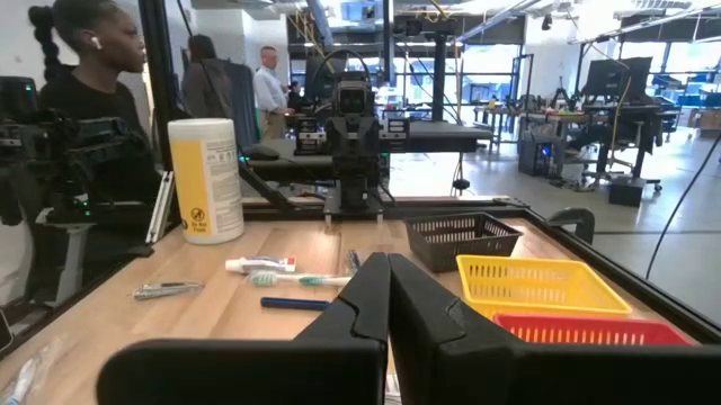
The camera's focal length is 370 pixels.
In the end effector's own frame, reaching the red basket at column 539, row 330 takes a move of 0.155 metres to the right, 0.167 metres down and 0.175 metres forward.
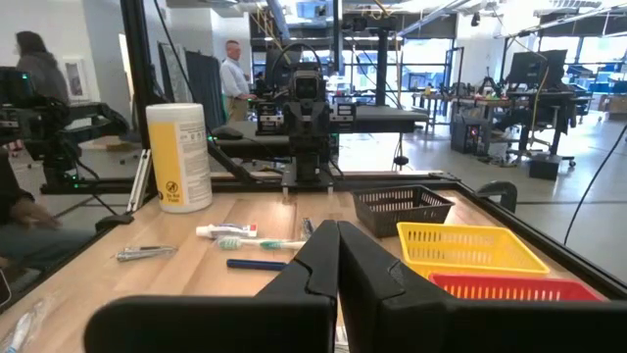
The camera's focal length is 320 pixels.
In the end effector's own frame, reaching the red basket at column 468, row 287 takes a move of 0.155 metres to the right, 0.167 metres down and 0.175 metres forward.
